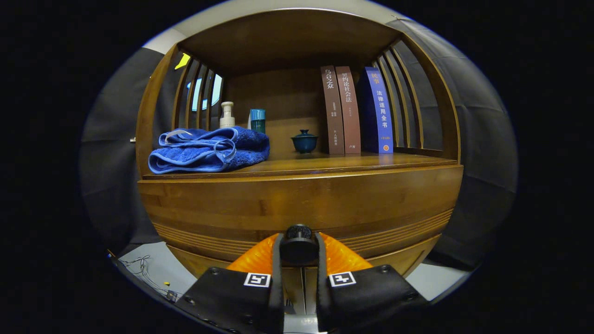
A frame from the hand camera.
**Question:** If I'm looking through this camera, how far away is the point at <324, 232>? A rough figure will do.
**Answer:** Approx. 0.14 m.

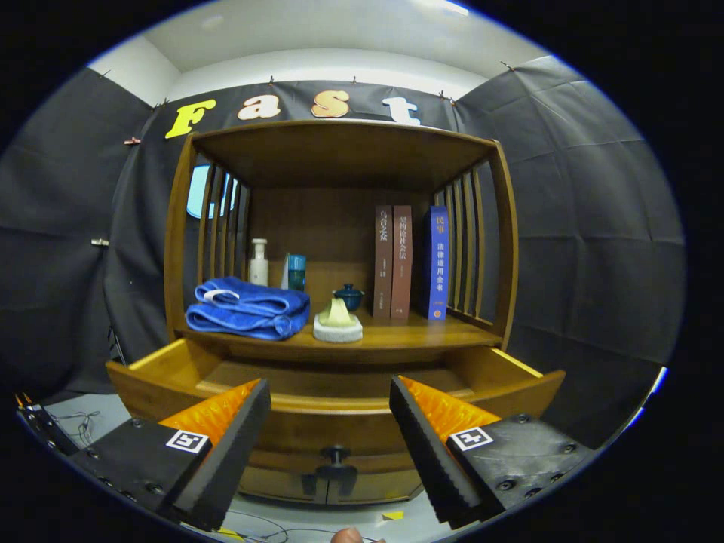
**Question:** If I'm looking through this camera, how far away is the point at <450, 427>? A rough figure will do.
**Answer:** Approx. 0.08 m.

